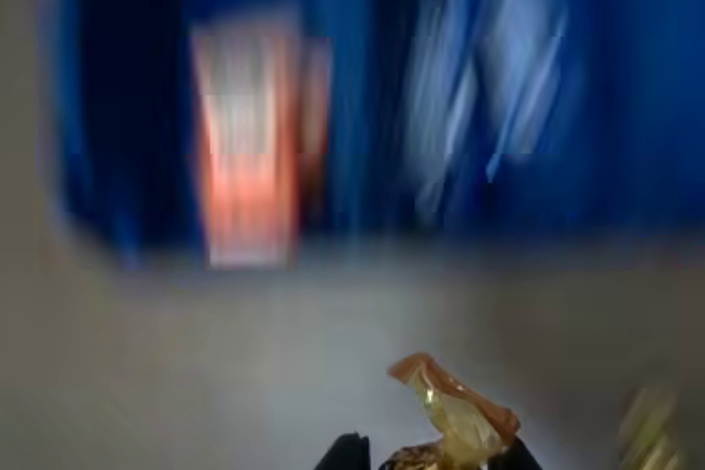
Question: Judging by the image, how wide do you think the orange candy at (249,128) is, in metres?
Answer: 0.037

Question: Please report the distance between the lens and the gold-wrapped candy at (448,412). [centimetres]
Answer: 9.3

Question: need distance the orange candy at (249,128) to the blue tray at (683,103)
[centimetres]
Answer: 16.2

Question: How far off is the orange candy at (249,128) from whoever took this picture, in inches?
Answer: 8.3

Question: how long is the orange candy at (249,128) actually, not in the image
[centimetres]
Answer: 9.8

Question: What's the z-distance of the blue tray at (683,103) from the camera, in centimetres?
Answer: 22.8

